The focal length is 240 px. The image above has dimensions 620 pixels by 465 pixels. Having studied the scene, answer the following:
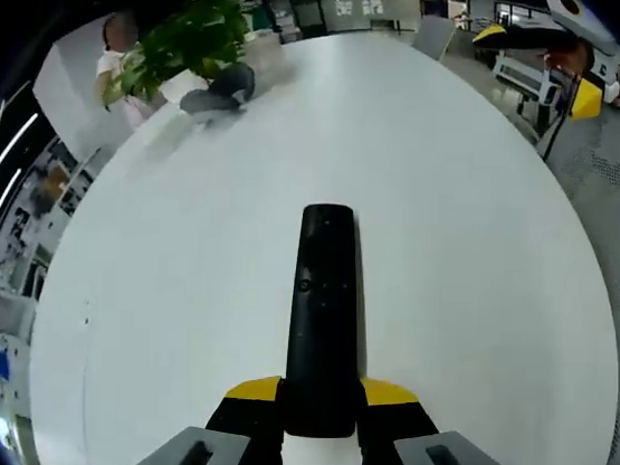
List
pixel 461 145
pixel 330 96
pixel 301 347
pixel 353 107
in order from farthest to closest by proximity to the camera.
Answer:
pixel 330 96, pixel 353 107, pixel 461 145, pixel 301 347

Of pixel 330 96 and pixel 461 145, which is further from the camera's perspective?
pixel 330 96

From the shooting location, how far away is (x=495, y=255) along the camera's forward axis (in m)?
0.135

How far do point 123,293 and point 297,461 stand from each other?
0.249m

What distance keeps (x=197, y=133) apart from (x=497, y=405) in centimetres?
53.7

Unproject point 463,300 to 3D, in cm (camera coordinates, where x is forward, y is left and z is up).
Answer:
(12.6, -10.0, -4.2)

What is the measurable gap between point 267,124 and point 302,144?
0.095 meters

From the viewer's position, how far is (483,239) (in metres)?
0.145

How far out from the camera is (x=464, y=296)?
127mm

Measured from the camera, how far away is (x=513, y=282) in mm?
120

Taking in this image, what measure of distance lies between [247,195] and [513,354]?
263 millimetres

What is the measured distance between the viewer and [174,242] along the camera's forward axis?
0.731 feet

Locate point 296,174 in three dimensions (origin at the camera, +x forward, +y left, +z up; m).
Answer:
(0.231, 0.014, 0.057)

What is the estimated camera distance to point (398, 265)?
0.152 m

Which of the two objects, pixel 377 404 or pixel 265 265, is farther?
pixel 265 265

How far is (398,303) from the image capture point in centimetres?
13.7

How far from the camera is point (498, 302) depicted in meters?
0.117
